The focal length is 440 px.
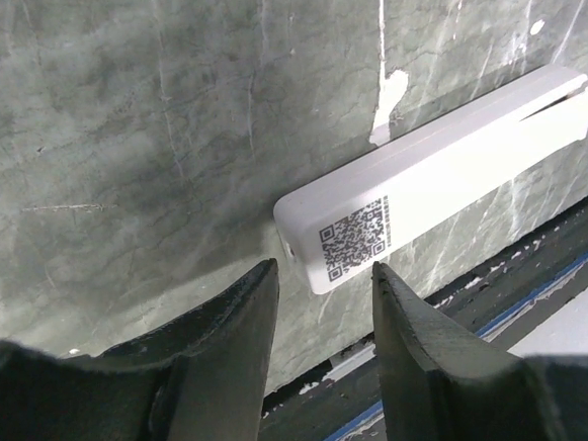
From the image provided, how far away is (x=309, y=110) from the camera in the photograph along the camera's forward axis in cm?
14.2

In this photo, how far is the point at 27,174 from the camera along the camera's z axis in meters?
0.113

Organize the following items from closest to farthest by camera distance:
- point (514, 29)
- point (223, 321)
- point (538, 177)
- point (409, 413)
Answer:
point (409, 413)
point (223, 321)
point (514, 29)
point (538, 177)

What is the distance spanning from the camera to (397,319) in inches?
3.59

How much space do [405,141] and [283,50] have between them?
0.195ft

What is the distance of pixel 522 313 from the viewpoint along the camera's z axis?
1.029 ft

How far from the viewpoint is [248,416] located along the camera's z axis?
4.06 inches

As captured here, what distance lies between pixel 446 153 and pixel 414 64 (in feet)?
0.112

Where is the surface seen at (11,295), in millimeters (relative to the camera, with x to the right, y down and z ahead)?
(-76, 20, 126)

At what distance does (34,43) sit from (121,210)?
46 millimetres

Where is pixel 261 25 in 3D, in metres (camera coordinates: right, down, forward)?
(-0.009, -0.053, 0.121)

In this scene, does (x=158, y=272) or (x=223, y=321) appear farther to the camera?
(x=158, y=272)

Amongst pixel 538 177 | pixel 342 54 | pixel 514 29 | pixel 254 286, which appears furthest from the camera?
pixel 538 177

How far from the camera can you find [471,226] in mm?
227

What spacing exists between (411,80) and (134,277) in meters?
0.116

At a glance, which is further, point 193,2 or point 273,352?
point 273,352

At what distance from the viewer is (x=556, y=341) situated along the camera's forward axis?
413mm

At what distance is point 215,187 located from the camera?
139mm

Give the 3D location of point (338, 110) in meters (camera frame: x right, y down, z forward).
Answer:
(0.015, -0.037, 0.147)

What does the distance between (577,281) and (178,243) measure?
349mm

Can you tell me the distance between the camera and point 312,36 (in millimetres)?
129

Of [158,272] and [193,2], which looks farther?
[158,272]

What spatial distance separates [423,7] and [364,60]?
0.028 metres
